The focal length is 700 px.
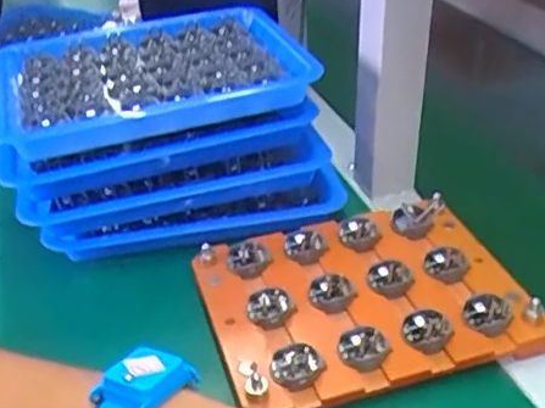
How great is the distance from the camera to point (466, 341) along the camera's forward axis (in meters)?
0.407

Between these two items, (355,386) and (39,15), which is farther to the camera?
(39,15)

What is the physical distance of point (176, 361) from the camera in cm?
31.8

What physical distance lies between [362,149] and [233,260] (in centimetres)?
16.8

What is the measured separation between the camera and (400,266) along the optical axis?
0.455 m

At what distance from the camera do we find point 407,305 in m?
0.436

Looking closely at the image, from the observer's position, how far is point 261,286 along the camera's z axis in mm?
451

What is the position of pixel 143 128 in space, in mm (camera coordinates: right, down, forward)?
(-88, -51, 480)

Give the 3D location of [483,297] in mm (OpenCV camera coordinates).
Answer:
(128, 57, 425)

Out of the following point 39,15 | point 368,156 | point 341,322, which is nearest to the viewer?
point 341,322

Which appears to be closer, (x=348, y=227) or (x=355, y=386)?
(x=355, y=386)

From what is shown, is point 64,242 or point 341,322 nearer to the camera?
point 341,322

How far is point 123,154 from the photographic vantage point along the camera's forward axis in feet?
1.613

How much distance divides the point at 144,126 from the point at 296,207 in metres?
0.127

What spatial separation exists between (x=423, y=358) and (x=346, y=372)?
1.79 inches

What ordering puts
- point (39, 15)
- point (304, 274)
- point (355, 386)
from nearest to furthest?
point (355, 386) → point (304, 274) → point (39, 15)

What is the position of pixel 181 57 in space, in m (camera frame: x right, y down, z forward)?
(-0.073, -0.117, 0.564)

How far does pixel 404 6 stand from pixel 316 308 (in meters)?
0.253

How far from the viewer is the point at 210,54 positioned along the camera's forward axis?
56.2cm

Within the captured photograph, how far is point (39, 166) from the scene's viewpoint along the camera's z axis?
48.7 centimetres

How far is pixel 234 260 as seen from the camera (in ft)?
1.572

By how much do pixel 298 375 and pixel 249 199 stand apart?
173mm

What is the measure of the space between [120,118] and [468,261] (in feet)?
0.821
